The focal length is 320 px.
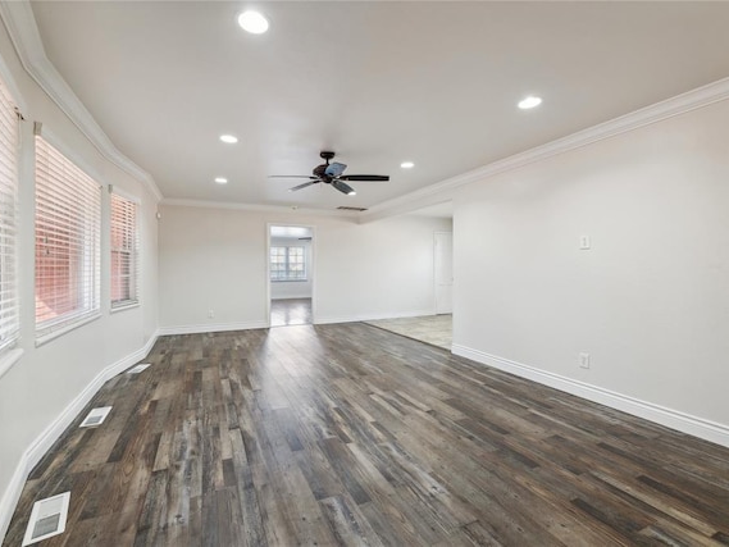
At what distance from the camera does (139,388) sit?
315cm

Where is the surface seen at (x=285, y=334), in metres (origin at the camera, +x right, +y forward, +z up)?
(-1.50, 5.85, -1.15)

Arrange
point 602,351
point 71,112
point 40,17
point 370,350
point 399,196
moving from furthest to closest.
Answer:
1. point 399,196
2. point 370,350
3. point 602,351
4. point 71,112
5. point 40,17

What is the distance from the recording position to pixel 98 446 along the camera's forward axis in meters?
2.12

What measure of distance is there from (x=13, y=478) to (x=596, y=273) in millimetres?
4427

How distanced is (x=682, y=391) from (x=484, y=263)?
7.02ft

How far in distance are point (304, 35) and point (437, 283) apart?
6904mm

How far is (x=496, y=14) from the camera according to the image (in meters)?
1.61

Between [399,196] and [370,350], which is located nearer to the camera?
[370,350]

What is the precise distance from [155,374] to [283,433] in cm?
218

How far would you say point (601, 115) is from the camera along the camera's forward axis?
2758 mm

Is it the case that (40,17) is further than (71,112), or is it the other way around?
(71,112)

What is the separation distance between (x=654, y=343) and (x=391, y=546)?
2666mm

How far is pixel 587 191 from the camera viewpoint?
315cm

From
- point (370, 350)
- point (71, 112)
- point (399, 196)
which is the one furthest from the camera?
point (399, 196)

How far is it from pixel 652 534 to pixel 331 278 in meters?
5.99

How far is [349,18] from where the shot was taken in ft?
5.22

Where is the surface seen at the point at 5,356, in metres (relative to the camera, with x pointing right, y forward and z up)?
(-1.90, 1.58, -0.44)

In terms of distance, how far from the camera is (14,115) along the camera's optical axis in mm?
1695

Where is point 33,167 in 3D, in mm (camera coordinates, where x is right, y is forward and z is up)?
(-2113, 1918, 678)

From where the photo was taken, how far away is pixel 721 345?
2.40 metres

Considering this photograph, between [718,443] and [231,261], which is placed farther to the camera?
[231,261]

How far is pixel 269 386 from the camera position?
3307 millimetres
